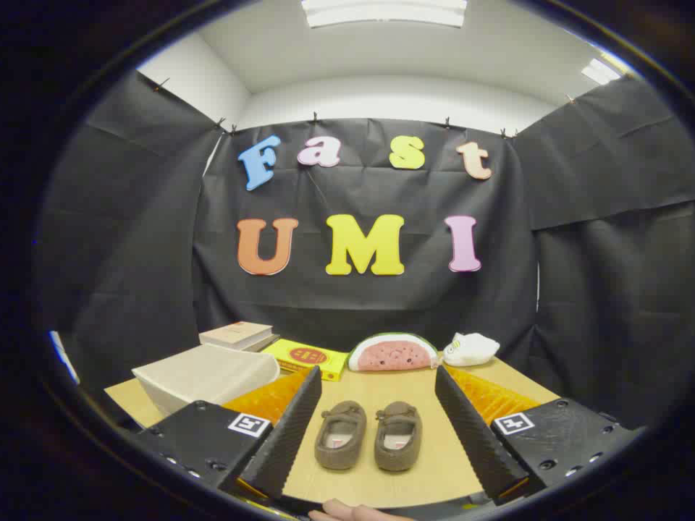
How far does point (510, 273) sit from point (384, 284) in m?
0.600

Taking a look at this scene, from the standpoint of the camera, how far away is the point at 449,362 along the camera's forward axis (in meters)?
0.640

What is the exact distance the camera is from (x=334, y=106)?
1163 mm

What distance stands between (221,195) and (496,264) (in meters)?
1.509

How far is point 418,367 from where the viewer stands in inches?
25.65

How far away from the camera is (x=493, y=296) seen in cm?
90.6

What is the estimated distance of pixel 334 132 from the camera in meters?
1.127

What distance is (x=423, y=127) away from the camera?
1.054m

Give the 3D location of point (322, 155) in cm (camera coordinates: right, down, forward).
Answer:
(-15.2, -62.7, 111.2)

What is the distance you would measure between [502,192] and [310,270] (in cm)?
103.5

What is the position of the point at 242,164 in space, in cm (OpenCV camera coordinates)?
(-66.0, -65.6, 119.9)

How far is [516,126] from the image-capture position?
3.058 feet

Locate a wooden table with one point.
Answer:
[378,478]

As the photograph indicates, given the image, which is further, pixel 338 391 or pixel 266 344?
pixel 266 344

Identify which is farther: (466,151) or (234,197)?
(234,197)

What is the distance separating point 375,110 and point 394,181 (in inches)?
24.08

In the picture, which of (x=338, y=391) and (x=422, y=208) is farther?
(x=422, y=208)

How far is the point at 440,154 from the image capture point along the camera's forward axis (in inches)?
40.35
